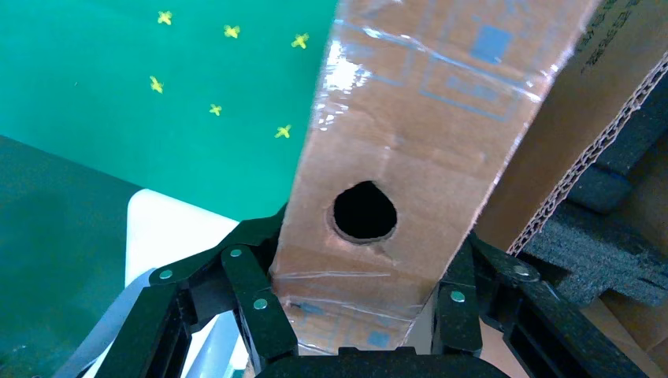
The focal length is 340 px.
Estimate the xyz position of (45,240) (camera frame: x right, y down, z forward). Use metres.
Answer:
(-0.390, 0.064, 0.456)

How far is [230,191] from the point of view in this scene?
1.213 ft

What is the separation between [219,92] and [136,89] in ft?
0.273

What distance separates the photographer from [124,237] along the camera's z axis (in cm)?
43.2

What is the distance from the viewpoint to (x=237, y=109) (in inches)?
12.65

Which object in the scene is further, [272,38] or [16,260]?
[16,260]

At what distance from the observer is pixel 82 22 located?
11.80 inches

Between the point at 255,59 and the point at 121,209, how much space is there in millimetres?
257

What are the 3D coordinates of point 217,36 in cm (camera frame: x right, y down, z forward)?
(-10.1, -13.3, 29.0)

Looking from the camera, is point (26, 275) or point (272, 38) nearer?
point (272, 38)

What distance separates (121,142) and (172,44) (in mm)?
127

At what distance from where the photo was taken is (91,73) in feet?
1.059

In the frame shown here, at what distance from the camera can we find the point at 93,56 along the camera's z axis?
12.34 inches

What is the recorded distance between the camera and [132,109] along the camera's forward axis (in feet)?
1.101

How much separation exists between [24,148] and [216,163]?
22.8 centimetres

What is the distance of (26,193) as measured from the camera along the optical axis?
1.367 ft

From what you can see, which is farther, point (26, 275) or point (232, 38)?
point (26, 275)

